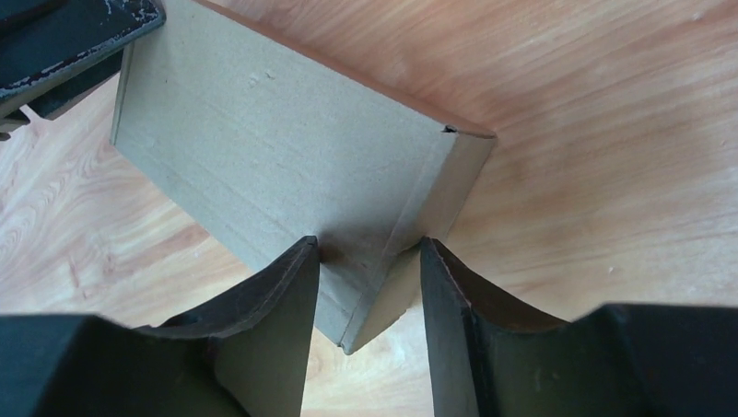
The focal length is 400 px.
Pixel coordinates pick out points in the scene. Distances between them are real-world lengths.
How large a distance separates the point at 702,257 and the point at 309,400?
201 millimetres

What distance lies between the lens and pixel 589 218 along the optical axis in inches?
5.62

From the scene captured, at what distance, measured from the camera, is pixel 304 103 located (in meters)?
0.15

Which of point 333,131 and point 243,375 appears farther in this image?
point 333,131

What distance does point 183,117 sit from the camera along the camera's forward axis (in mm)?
186

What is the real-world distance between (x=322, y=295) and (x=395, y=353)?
0.06 m

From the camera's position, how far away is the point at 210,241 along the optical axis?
0.901 ft

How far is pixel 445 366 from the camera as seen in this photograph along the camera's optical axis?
0.323 feet

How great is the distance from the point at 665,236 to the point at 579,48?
7.1cm

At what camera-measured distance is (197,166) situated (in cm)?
18.5

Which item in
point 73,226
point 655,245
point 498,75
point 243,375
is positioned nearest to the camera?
point 243,375

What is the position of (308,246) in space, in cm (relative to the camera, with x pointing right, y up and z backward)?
(-2.1, -1.3, -13.4)

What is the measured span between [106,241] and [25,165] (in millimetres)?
231

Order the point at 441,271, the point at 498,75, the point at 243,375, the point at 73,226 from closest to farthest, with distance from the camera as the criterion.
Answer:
the point at 243,375 < the point at 441,271 < the point at 498,75 < the point at 73,226

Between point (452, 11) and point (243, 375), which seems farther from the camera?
point (452, 11)

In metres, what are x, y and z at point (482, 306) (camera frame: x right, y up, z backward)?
(0.024, -0.020, -0.083)

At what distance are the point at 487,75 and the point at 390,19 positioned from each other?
0.185 ft

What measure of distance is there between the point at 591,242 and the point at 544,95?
0.06 metres

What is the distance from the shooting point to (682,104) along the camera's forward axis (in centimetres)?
12.5

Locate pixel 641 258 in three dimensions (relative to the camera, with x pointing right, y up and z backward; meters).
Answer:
(0.093, -0.017, -0.134)

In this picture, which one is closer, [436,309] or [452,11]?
[436,309]

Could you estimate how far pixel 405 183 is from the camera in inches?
5.05

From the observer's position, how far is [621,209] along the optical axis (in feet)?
0.45
